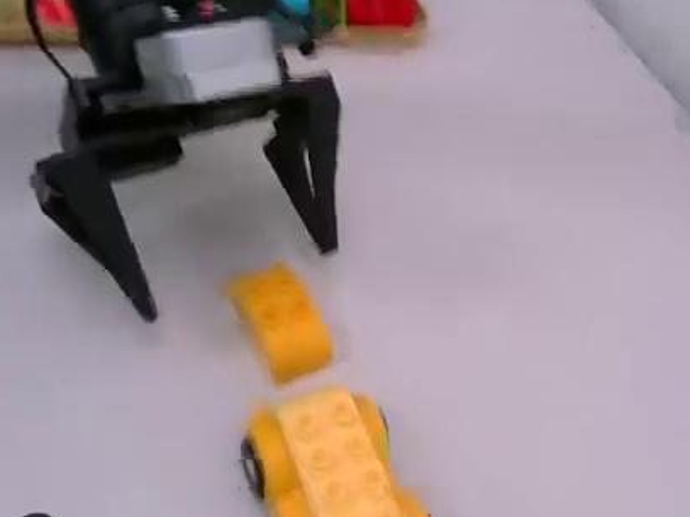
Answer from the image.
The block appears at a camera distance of 322 millimeters.
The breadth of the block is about 37 millimeters.
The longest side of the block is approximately 59 millimeters.
